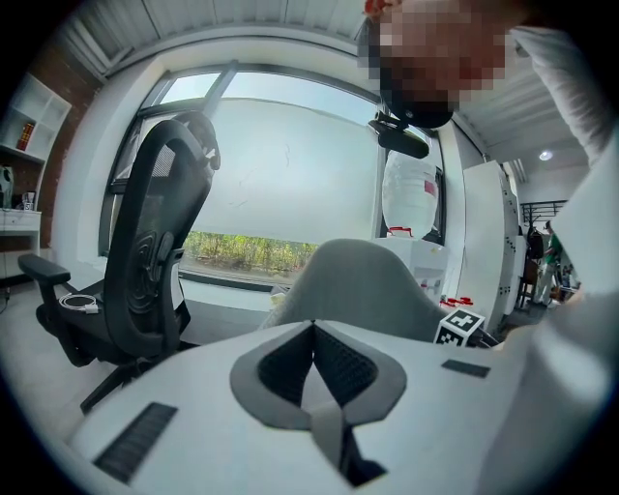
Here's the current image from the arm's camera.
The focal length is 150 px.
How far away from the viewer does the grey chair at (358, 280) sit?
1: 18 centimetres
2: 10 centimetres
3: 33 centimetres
3

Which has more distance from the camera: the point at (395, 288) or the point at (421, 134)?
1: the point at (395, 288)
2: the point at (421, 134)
2

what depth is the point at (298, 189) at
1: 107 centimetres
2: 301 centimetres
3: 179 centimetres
1

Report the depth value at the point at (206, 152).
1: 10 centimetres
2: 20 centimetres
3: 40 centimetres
3

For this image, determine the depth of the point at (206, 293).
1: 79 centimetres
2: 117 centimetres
1

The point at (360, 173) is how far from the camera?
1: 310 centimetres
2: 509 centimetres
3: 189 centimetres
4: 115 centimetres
4

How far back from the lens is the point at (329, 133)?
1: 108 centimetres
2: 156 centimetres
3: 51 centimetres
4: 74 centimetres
1

